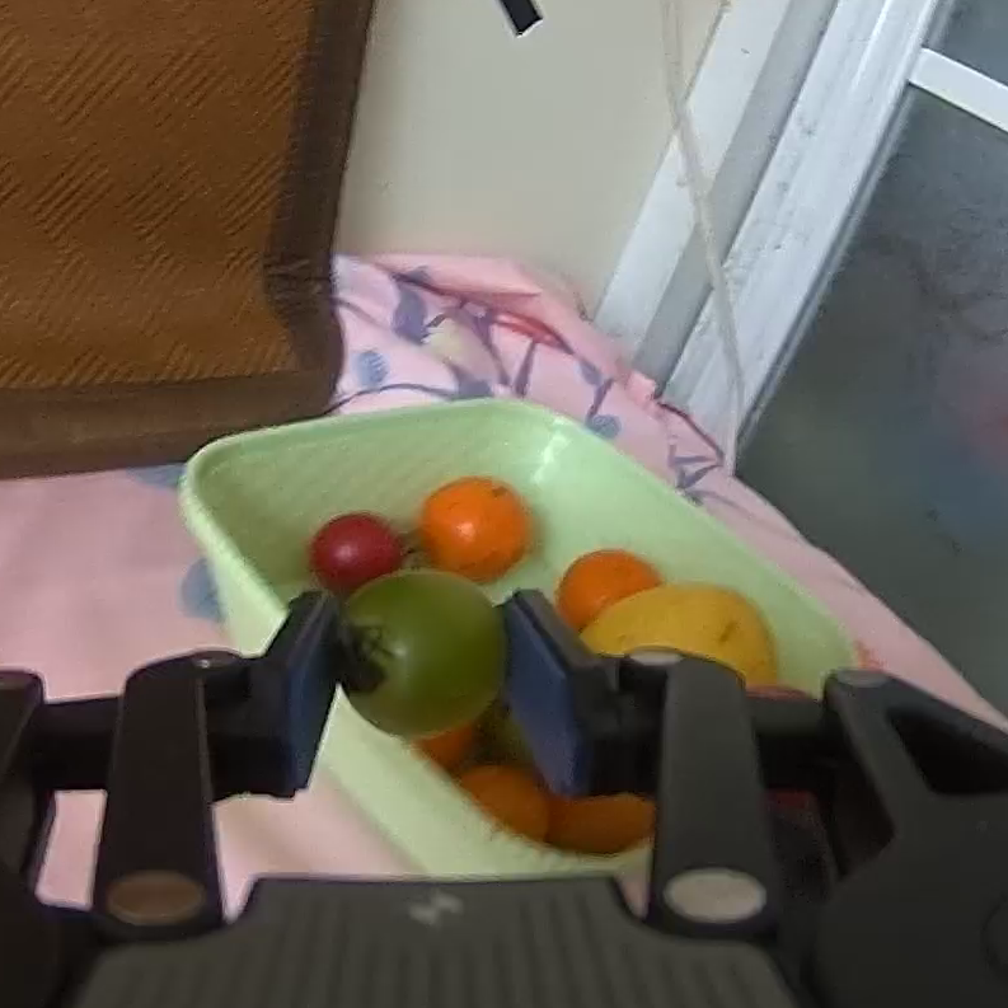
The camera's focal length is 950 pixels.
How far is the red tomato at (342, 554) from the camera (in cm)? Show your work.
Actual size ≈ 3.0 cm
Endpoints: (311, 570), (393, 530)
Size in the image = √((393 − 311)² + (570 − 530)²) = 91 px
Distance from the camera = focal length × actual size ÷ size in the image = 950 × 3.0 ÷ 91 = 31.3 cm
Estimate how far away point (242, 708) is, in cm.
10.5
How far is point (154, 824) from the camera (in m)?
0.07
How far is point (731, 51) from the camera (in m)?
0.55
